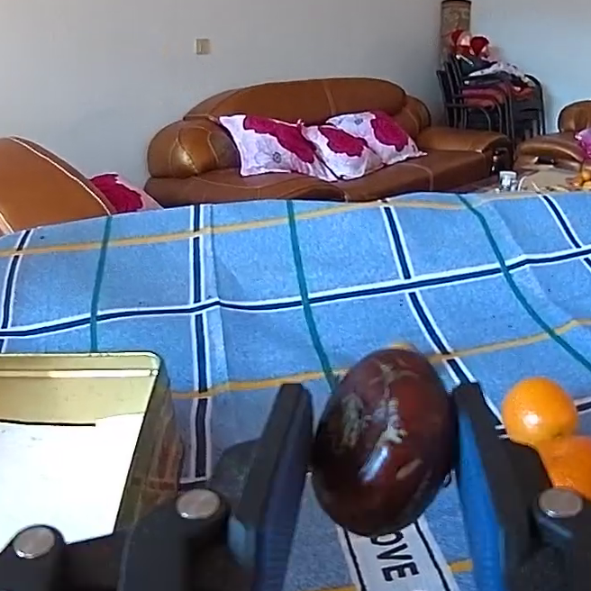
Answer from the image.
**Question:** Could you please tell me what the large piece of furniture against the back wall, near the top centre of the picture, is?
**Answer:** It is a sofa.

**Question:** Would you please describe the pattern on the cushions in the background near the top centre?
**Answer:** Large dark pink flowers on white

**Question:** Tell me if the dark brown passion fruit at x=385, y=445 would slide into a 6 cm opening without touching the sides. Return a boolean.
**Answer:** True

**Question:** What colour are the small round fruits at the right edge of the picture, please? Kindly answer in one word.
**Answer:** Orange

